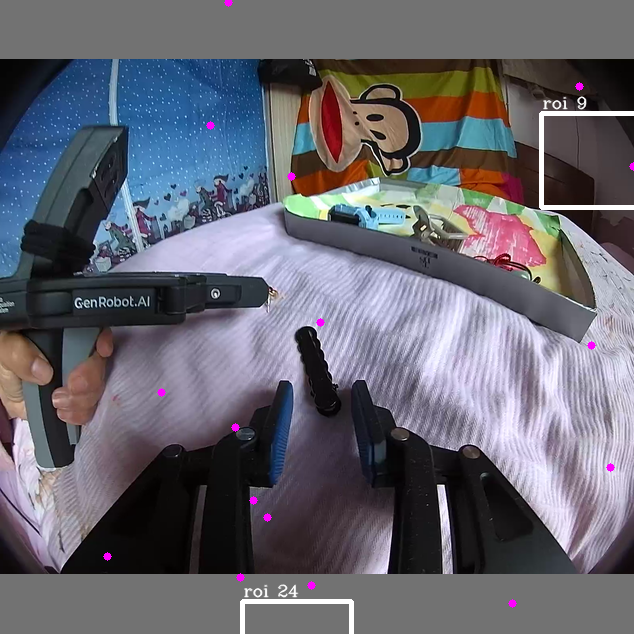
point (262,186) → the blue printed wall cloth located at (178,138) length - 0.506 m
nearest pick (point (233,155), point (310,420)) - point (310,420)
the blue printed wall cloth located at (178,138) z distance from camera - 0.584 m
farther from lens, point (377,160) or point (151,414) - point (377,160)
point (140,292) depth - 0.070 m
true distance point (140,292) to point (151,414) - 0.075 m
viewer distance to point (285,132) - 1.037 m
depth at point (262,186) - 1.029 m
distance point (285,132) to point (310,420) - 1.471 m
